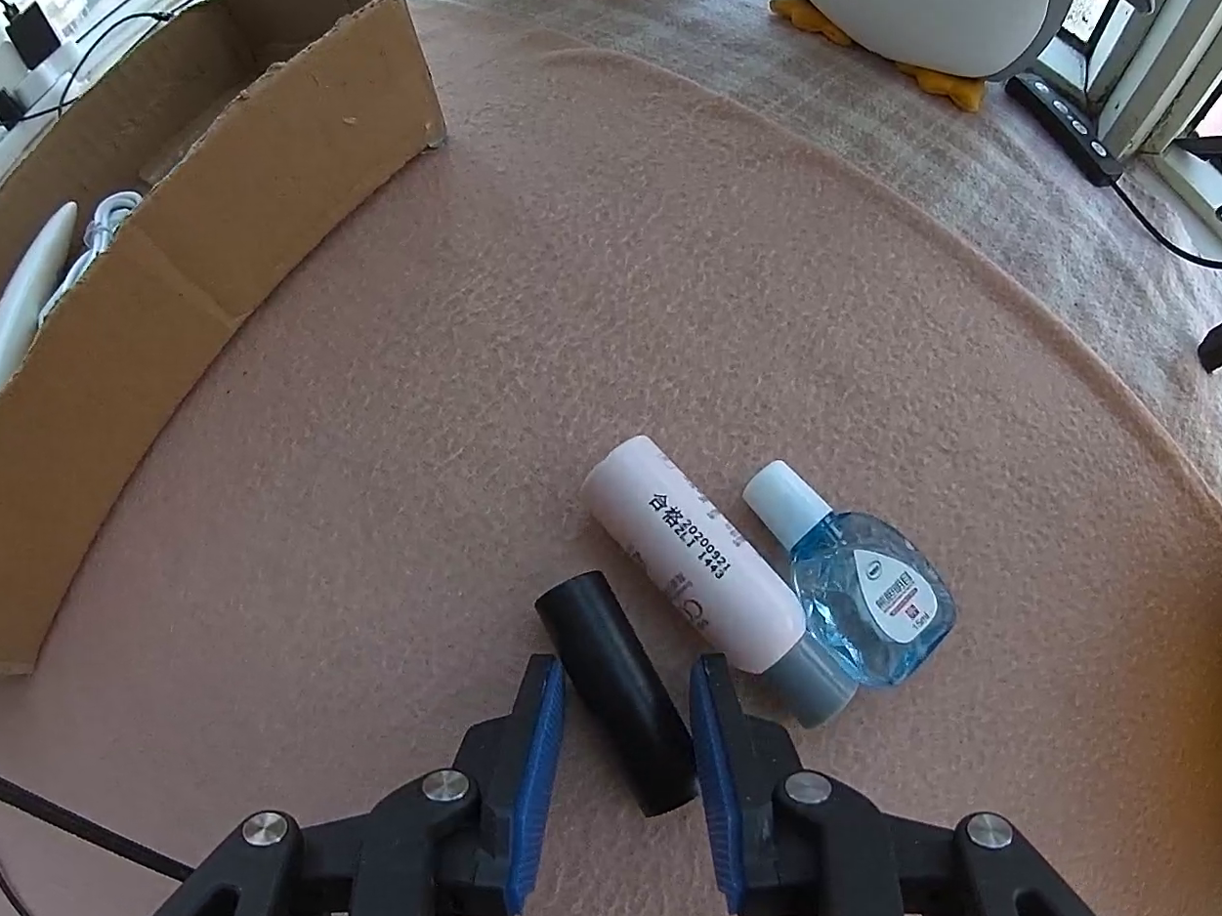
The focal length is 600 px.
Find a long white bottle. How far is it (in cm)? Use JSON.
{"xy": [722, 586], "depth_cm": 11.6}
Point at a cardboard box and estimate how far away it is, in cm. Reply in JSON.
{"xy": [282, 97], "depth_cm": 11.0}
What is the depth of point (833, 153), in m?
0.17
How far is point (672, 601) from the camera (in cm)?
12.2
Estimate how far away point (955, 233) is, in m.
0.16
